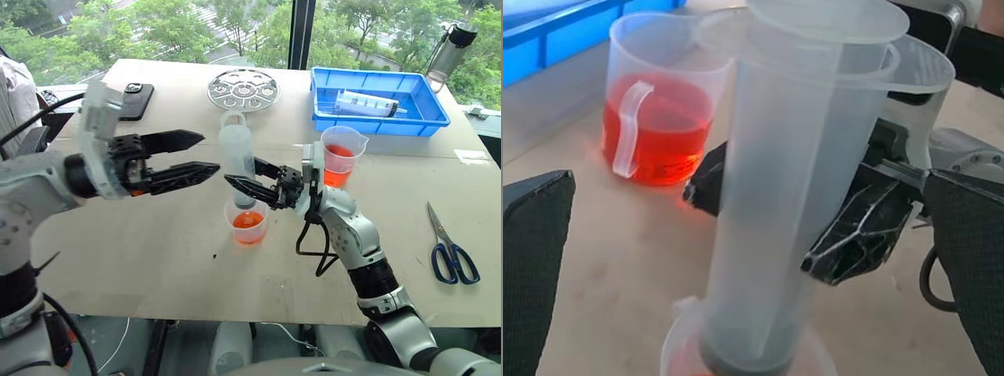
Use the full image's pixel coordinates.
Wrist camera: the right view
Input: Who is nearer to the camera, the point at (775, 273) or the plunger seal seen at (750, 364)?
Output: the point at (775, 273)
Input: the depth at the point at (722, 247) (cm)?
Output: around 16.8 cm
Input: Can you tell if the point at (523, 261) is closer to the camera than the point at (593, 316)? Write 1 for yes and 0 for no.
Output: 1
Input: what depth is the point at (720, 300) at
(Unit: cm)
Output: around 18.1 cm
Input: quick q: the point at (629, 117) under 13 cm from the cam? Write 1 for yes and 0 for no.
Output: 0
Input: In this picture, how far from the camera is the point at (884, 235) (cm)?
Output: around 16.4 cm
